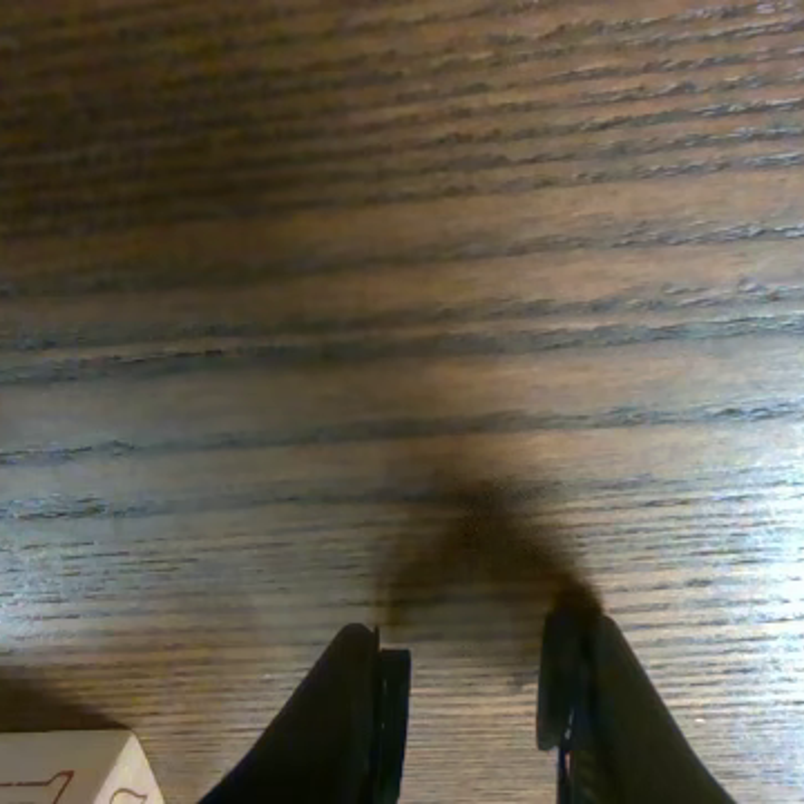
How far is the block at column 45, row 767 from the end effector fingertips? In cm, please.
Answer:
6.2 cm
